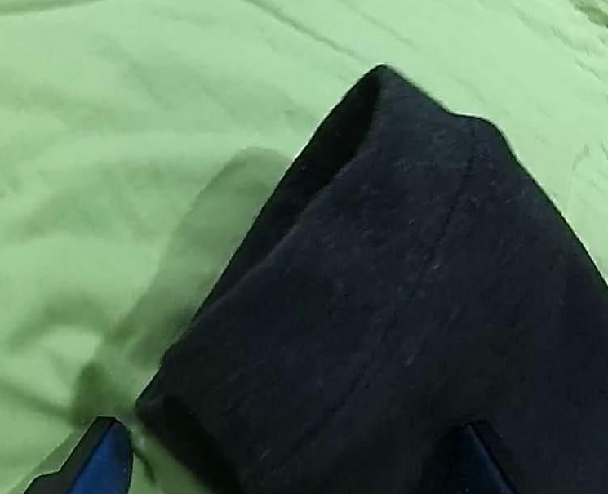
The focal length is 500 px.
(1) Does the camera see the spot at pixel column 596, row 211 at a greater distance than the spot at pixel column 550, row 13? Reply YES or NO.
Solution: NO
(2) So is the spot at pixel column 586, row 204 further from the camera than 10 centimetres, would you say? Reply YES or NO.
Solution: YES
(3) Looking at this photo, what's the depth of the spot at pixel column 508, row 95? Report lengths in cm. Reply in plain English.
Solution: Maybe 27.9 centimetres.
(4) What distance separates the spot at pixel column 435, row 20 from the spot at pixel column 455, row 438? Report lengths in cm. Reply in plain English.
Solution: Close to 25.0 centimetres.
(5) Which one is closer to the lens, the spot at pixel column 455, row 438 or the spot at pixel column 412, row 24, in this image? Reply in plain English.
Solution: Should be the spot at pixel column 455, row 438.
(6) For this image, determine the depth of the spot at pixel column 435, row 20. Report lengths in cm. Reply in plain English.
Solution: It's about 27.6 centimetres away.
